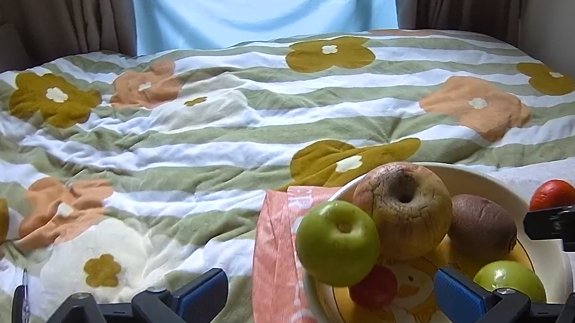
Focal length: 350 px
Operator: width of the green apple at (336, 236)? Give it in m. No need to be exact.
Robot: around 0.05 m
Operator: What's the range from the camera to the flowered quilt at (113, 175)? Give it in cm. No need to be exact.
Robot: around 68 cm
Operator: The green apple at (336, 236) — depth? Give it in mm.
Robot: around 197 mm
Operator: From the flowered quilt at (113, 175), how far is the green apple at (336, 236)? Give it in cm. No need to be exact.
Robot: around 69 cm
